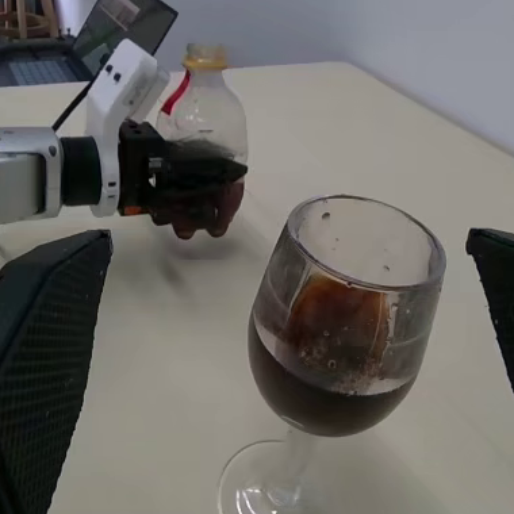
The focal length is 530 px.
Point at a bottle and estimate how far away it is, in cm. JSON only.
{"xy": [203, 114], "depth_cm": 37.1}
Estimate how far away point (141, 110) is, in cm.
34.4
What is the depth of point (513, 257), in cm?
8.8
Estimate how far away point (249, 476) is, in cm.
29.1
